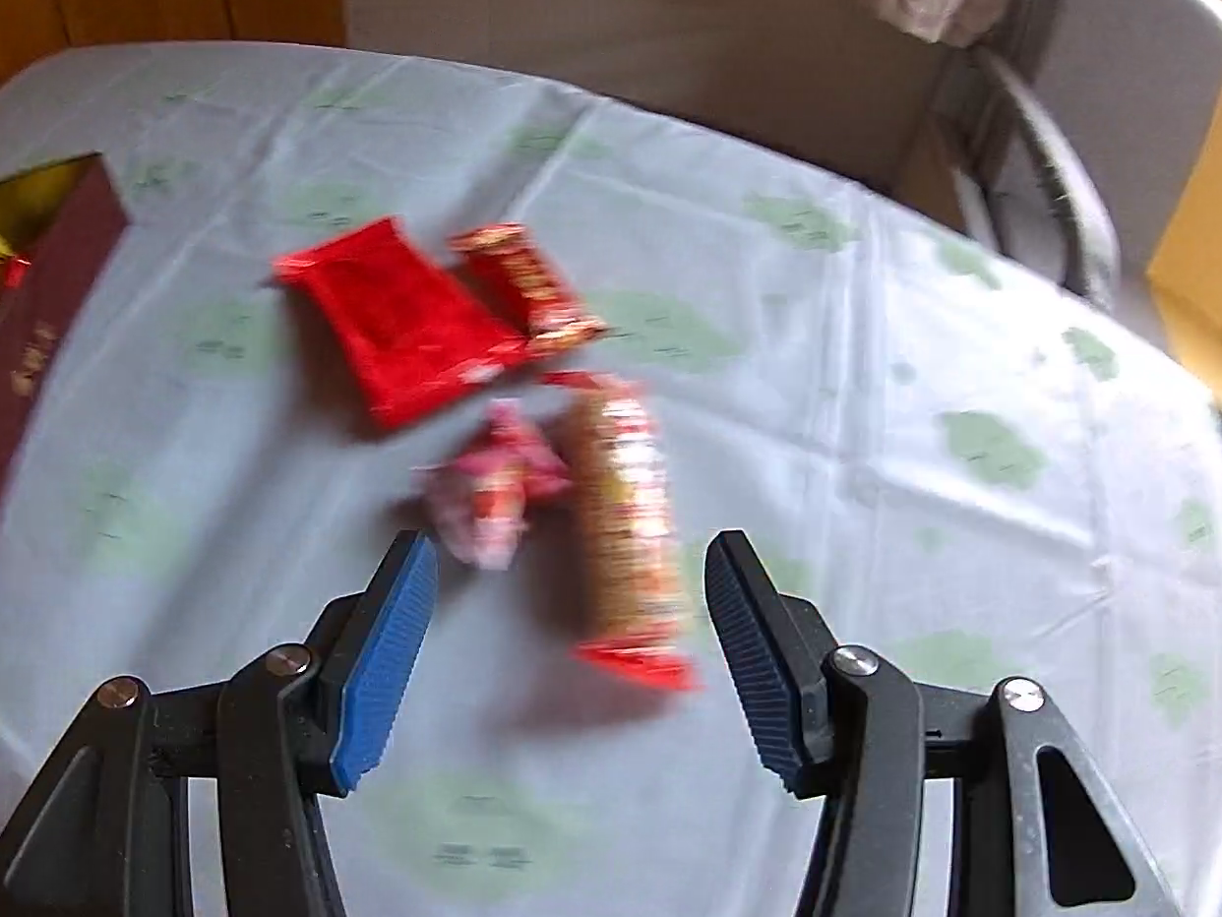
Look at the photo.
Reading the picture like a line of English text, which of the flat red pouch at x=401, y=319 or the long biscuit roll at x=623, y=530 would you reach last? The long biscuit roll.
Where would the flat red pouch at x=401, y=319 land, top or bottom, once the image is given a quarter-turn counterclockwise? Bottom.
